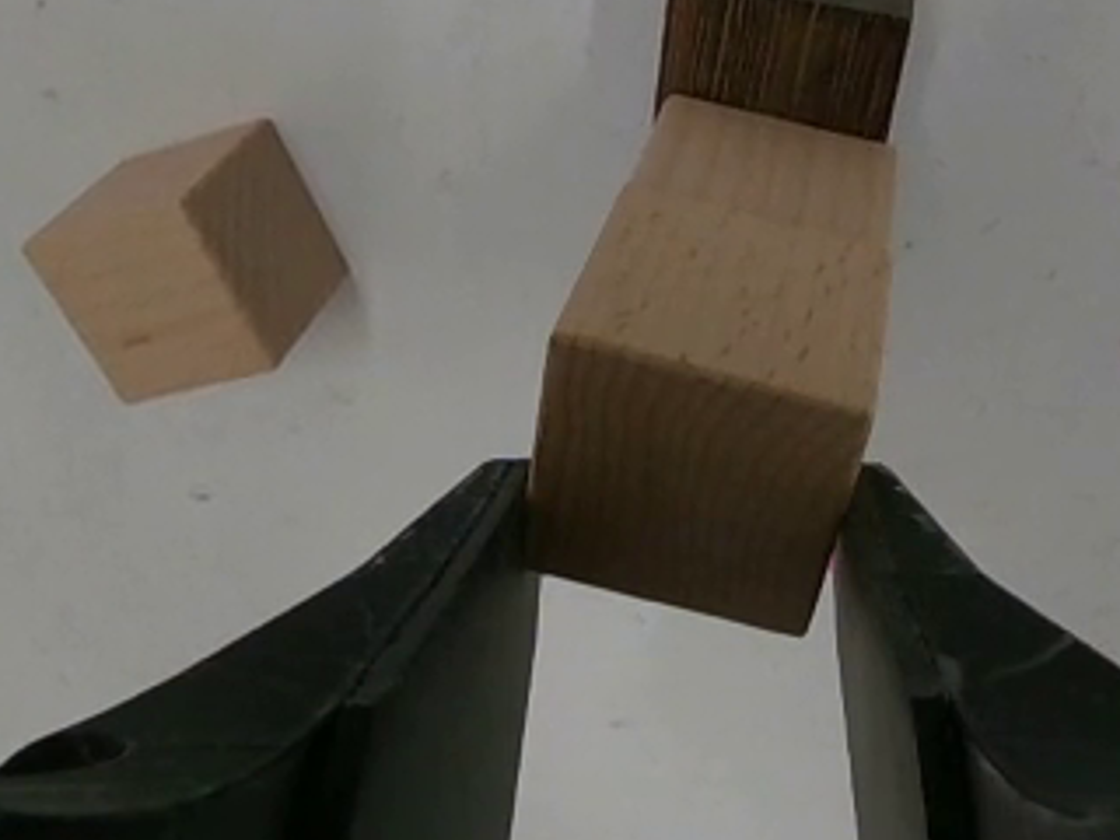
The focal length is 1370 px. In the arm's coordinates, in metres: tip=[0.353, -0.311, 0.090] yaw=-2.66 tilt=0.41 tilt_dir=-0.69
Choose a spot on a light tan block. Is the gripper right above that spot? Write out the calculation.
Light tan block: pixel (712, 358)
Where the gripper would land: (680, 490)
Gap right in the picture ≈ 0.006 m
Gap up in the picture ≈ 0.025 m
Picture right, in the arm's axes = (cos(yaw), sin(yaw)) = (cos(-2.66), sin(-2.66)) = (-0.886, -0.463)
Picture up, in the arm's axes = (-sin(yaw), cos(yaw)) = (0.463, -0.886)
Move = gap right × picture right + gap up × picture up = 0.006 × (-0.886, -0.463) + 0.025 × (0.463, -0.886) = (0.006, -0.025) m
New position = tip + move = (0.353, -0.311) + (0.006, -0.025) = (0.359, -0.336) m
Length of the move = √(0.006² + (-0.025)²) = 0.026 m
Lined up (within 0.02 m)? 0.026 ≥ 0.02, so no
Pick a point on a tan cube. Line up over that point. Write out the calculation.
Tan cube: pixel (190, 267)
Where the gripper would land: (680, 490)
Gap right in the picture ≈ -0.080 m
Gap up in the picture ≈ 0.002 m
Picture right, in the arm's axes = (cos(yaw), sin(yaw)) = (cos(-2.66), sin(-2.66)) = (-0.886, -0.463)
Picture up, in the arm's axes = (-sin(yaw), cos(yaw)) = (0.463, -0.886)
Move = gap right × picture right + gap up × picture up = -0.080 × (-0.886, -0.463) + 0.002 × (0.463, -0.886) = (0.072, 0.035) m
New position = tip + move = (0.353, -0.311) + (0.072, 0.035) = (0.425, -0.276) m
Length of the move = √(0.072² + 0.035²) = 0.080 m
Lined up to begin with (within 0.02 m)? 0.080 ≥ 0.02, so no
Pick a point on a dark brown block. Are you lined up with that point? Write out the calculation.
Dark brown block: pixel (789, 22)
Where the gripper would land: (680, 490)
Gap right in the picture ≈ 0.006 m
Gap up in the picture ≈ 0.040 m
Picture right, in the arm's axes = (cos(yaw), sin(yaw)) = (cos(-2.66), sin(-2.66)) = (-0.886, -0.463)
Picture up, in the arm's axes = (-sin(yaw), cos(yaw)) = (0.463, -0.886)
Move = gap right × picture right + gap up × picture up = 0.006 × (-0.886, -0.463) + 0.040 × (0.463, -0.886) = (0.013, -0.038) m
New position = tip + move = (0.353, -0.311) + (0.013, -0.038) = (0.366, -0.349) m
Length of the move = √(0.013² + (-0.038)²) = 0.040 m
Lined up (within 0.02 m)? 0.040 ≥ 0.02, so no
